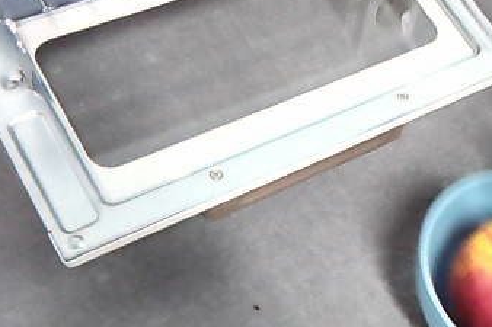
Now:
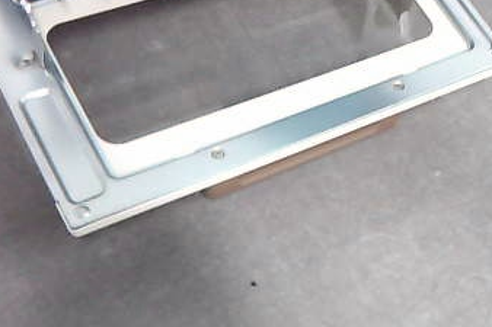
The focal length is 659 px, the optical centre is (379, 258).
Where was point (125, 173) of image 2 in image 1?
[120, 199]
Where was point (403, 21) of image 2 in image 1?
[405, 21]
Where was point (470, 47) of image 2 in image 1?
[477, 52]
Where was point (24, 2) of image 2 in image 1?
[8, 21]
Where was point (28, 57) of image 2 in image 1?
[16, 77]
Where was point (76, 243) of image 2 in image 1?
[71, 273]
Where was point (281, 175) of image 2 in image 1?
[283, 191]
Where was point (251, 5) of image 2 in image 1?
[247, 12]
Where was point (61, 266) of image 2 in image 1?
[57, 295]
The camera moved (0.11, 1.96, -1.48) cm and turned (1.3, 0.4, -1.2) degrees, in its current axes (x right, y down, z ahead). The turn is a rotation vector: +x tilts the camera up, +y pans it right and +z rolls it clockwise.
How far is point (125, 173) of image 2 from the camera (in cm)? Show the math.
In image 1: (120, 199)
Lens distortion: small
Without the rotation = (120, 199) rotated by (-1.3, -0.4, 1.2) degrees = (116, 208)
Parallax in y = 208 - 173 = 35 px
Pixels from centre = 208 - 258 = -50 px
Depth = (focal length × move down - pixels from centre × move ahead) / parallax = (659 × 1.96 - (-50) × (-1.48)) / 35 = (1291.64 - 74) / 35 = 1217.64 / 35 = 34.8 cm
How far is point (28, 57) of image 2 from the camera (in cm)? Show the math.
In image 1: (16, 77)
Lens distortion: small
Without the rotation = (16, 77) rotated by (-1.3, -0.4, 1.2) degrees = (16, 85)
Parallax in y = 85 - 57 = 28 px
Pixels from centre = 85 - 258 = -173 px
Depth = (focal length × move down - pixels from centre × move ahead) / parallax = (659 × 1.96 - (-173) × (-1.48)) / 28 = (1291.64 - 256.04) / 28 = 1035.6 / 28 = 37.0 cm
